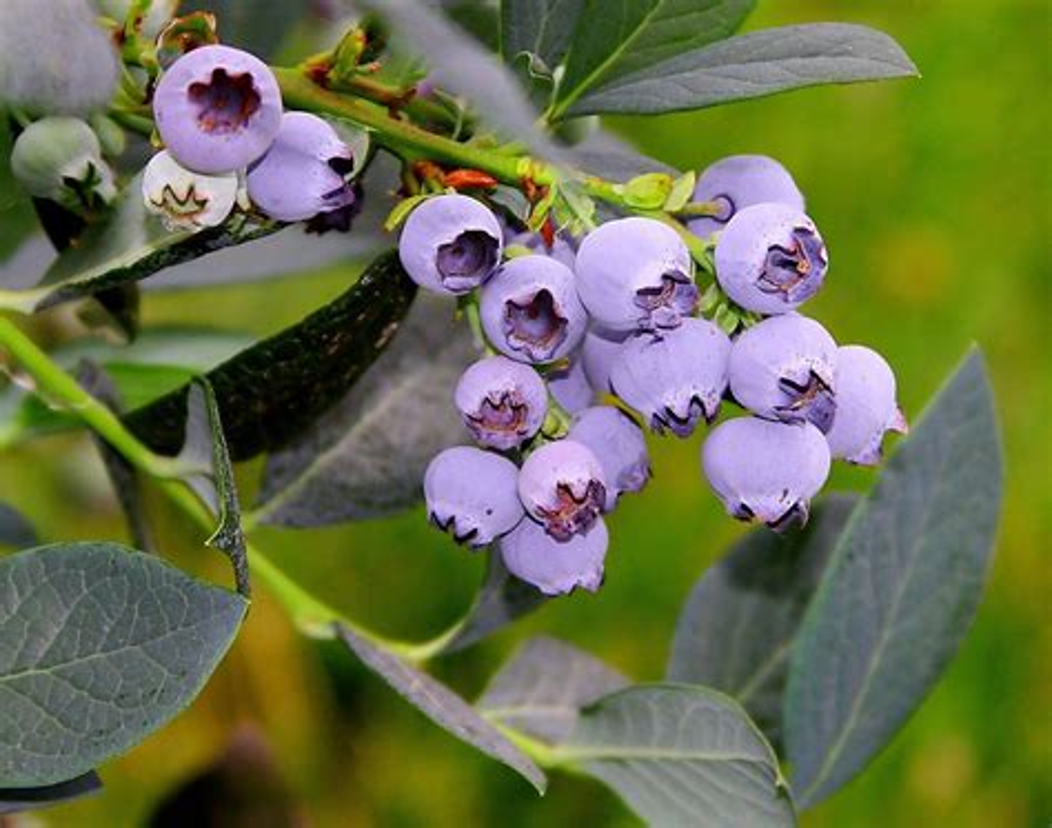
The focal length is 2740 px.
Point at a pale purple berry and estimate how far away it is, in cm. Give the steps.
Position in the image: (218, 109)
Edge pixels: (163, 138), (274, 78)
Size in pixels = √((274 - 163)² + (138 - 78)²) = 126 px
Real size ≈ 1.3 cm
Depth = focal length × real size / size in pixels = 2740 × 1.3 / 126 = 28.3 cm
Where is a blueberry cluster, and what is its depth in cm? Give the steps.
Position in the image: (640, 369)
Edge pixels: (458, 405), (879, 356)
Size in pixels = √((879 - 458)² + (405 - 356)²) = 424 px
Real size ≈ 4.5 cm
Depth = focal length × real size / size in pixels = 2740 × 4.5 / 424 = 29.1 cm
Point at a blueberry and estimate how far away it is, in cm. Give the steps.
Position in the image: (766, 469)
Edge pixels: (702, 456), (824, 480)
Size in pixels = √((824 - 702)² + (480 - 456)²) = 124 px
Real size ≈ 1.3 cm
Depth = focal length × real size / size in pixels = 2740 × 1.3 / 124 = 28.7 cm
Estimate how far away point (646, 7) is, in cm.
31.6
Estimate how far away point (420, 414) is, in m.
0.373
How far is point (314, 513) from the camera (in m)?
0.381
